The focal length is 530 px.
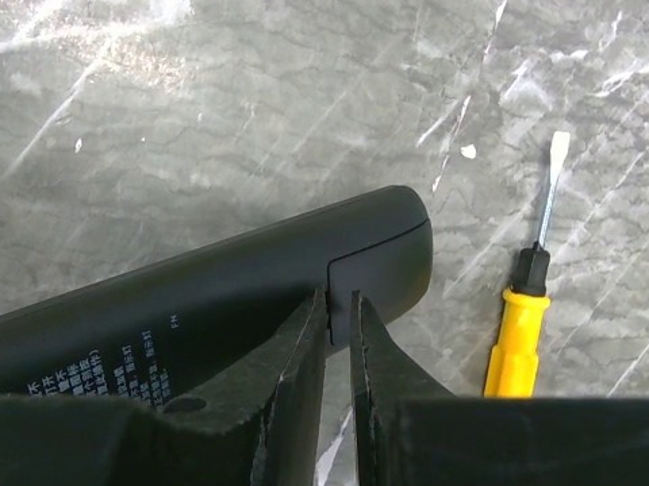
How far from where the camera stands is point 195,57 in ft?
0.598

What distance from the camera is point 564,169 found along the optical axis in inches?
8.88

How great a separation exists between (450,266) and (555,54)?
0.324 feet

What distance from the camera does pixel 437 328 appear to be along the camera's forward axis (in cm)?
22.2

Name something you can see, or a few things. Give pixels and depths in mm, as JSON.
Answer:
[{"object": "screwdriver", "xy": [518, 327], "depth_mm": 216}, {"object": "table", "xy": [184, 57], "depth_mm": 182}]

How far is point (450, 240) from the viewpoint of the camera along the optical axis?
21.7 centimetres

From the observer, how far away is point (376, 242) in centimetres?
16.4

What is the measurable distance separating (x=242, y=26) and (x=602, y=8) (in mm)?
152

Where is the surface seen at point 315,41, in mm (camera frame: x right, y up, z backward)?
(-3, 73, -191)

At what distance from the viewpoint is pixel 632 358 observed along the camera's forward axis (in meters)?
0.251

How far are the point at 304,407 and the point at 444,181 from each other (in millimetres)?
128

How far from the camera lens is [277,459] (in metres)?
0.079

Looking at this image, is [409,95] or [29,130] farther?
[409,95]

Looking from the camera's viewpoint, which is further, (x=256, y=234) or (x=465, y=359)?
(x=465, y=359)

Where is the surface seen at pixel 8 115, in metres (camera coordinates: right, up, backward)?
(-0.099, 0.040, -0.172)

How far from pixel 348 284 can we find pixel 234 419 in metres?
0.092

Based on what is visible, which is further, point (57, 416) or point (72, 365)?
point (72, 365)

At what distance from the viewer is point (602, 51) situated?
0.726 ft
